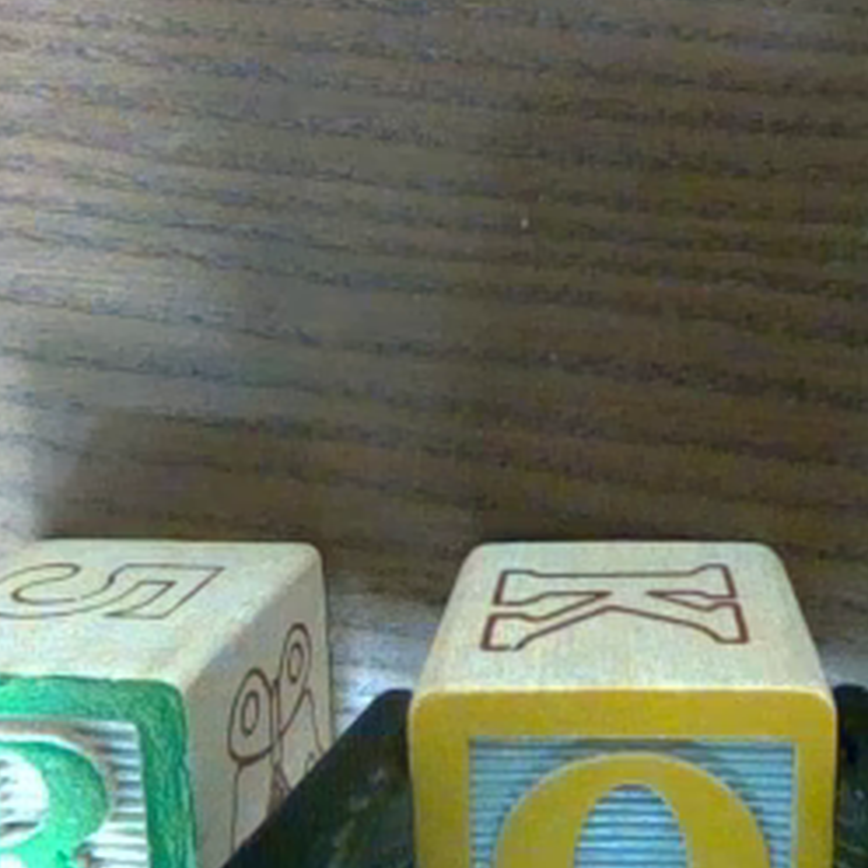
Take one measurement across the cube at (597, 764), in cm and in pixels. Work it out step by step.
True span ~ 2.9 cm
Edge pixels: (411, 764), (834, 764)
Span in the image = 834 - 411 = 423 px
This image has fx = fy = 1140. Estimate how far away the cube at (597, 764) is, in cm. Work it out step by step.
Distance = focal length * true span / span in the image = 1140 * 2.9 / 423 = 7.8 cm
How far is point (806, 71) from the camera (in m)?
0.099
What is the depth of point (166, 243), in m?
0.107
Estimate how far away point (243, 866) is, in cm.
6.8
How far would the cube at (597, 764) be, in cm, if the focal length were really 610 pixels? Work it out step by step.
Distance = focal length * true span / span in the image = 610 * 2.9 / 423 = 4.2 cm
